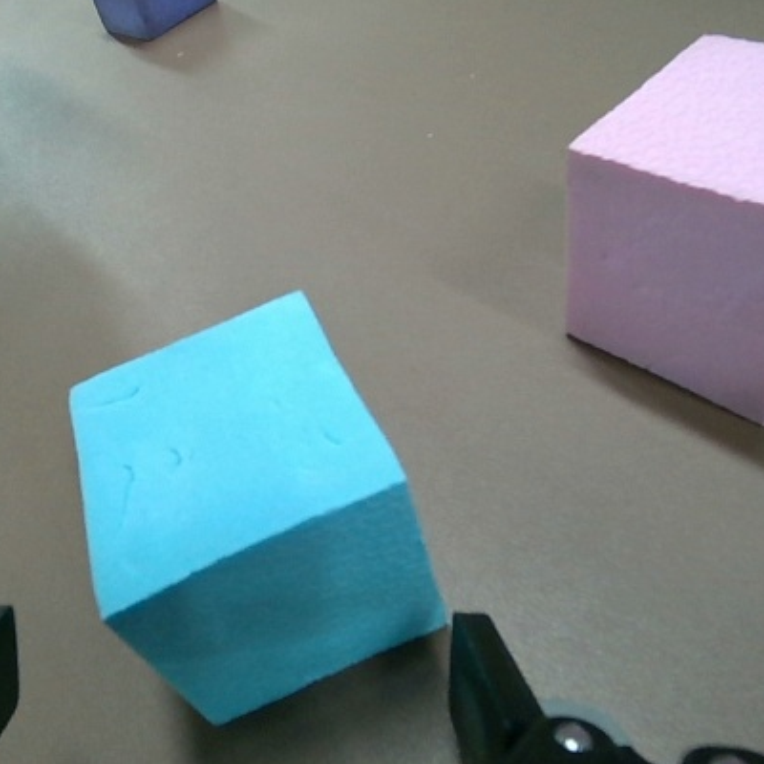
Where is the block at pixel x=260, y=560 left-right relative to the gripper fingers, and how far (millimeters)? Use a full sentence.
The arm's lateral step to align the jaws with the block at pixel x=260, y=560 is 5 millimeters to the right.

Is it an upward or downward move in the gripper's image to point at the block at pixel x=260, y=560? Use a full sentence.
From the wrist cam's viewpoint, getting the tool on the block at pixel x=260, y=560 means going up.

